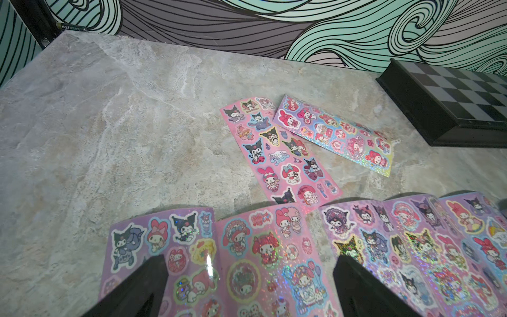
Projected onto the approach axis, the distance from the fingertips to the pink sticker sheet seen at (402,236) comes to 0.08 m.
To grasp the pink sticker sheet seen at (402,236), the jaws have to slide right.
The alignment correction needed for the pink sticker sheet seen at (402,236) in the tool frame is 0.17 m right and 0.07 m down.
